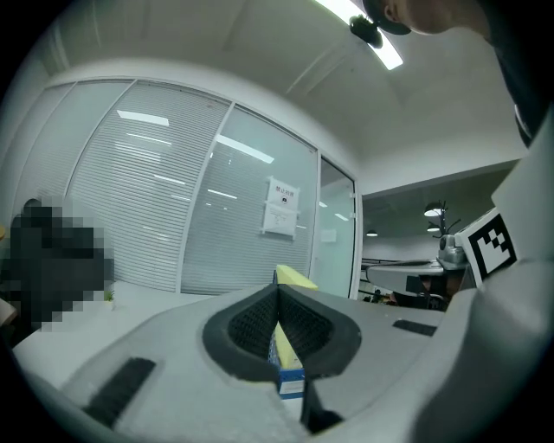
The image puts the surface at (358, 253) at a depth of 176 cm.
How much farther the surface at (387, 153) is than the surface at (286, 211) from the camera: 54 cm.
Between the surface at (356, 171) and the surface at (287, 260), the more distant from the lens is the surface at (356, 171).
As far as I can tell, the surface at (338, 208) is 171 cm from the camera.
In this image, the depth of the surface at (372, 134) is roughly 193 cm.
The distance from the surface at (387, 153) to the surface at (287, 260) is 239 cm.
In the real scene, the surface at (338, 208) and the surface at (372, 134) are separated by 184 cm, point to point.
